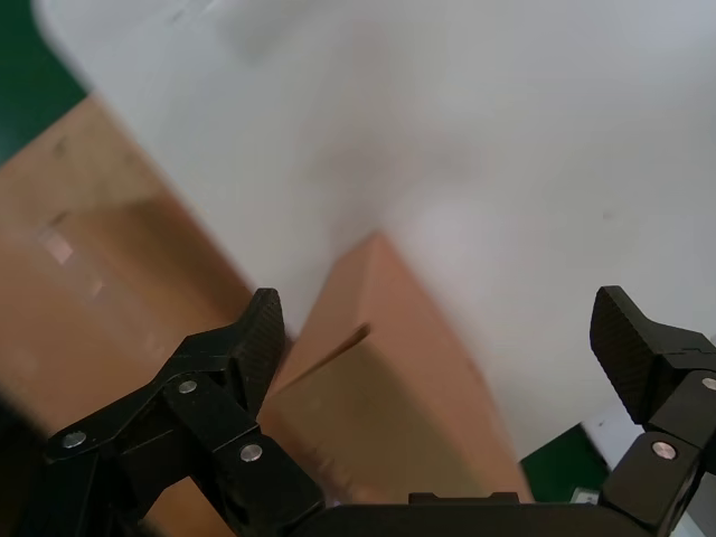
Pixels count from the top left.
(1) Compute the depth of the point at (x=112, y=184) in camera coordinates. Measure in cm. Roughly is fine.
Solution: 60
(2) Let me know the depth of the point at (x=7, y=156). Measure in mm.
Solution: 614
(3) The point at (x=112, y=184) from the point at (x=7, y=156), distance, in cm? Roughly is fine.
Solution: 14
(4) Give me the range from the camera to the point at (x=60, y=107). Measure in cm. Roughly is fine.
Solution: 60
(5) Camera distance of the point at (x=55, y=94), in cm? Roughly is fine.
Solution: 60
